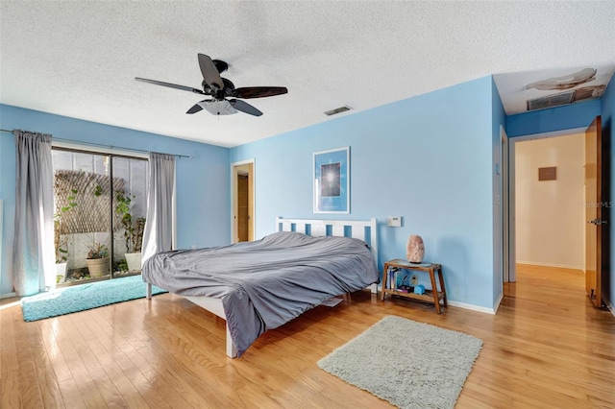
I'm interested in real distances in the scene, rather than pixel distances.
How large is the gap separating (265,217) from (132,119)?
8.78ft

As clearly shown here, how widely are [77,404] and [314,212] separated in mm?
3392

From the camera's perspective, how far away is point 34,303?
3.22 metres

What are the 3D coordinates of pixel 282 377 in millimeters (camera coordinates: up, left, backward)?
(-1144, 168, -1803)

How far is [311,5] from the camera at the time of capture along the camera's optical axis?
5.96 feet

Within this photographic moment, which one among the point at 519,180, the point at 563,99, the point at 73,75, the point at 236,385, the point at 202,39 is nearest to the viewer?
the point at 236,385

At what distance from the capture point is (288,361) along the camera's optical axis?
6.54 ft

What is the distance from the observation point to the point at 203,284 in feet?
7.45

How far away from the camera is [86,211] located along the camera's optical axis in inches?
172

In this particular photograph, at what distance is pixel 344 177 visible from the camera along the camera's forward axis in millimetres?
4020

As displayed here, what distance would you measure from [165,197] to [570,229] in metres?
7.14

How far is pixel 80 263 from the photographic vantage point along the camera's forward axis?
433 cm

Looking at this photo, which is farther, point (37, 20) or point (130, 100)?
point (130, 100)

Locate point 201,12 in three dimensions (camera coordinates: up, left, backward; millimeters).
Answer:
(1323, 729, -1877)

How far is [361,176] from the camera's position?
3838 millimetres

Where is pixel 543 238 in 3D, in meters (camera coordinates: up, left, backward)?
(-0.62, -4.31, -4.99)

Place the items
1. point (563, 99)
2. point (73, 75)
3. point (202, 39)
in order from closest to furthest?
point (202, 39) < point (73, 75) < point (563, 99)

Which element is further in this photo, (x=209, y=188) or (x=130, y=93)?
(x=209, y=188)

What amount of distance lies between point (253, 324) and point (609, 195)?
3.91m

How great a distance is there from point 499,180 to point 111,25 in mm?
4021

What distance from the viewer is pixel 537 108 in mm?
3668

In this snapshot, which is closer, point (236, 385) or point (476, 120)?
point (236, 385)

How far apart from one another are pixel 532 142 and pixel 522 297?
3324mm
